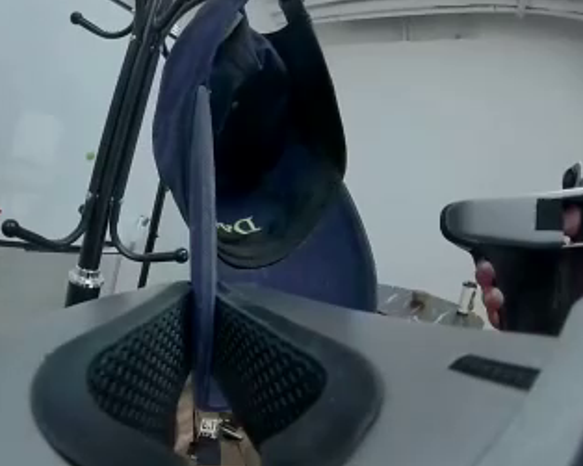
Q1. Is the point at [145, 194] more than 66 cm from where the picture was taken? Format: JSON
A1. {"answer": true}

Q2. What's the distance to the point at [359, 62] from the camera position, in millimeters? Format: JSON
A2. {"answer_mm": 2100}

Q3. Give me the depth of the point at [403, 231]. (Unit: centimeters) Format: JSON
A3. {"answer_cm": 200.5}

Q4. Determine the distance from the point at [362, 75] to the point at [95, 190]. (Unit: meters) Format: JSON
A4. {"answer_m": 2.320}

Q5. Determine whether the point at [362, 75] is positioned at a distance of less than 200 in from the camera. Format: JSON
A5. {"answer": true}

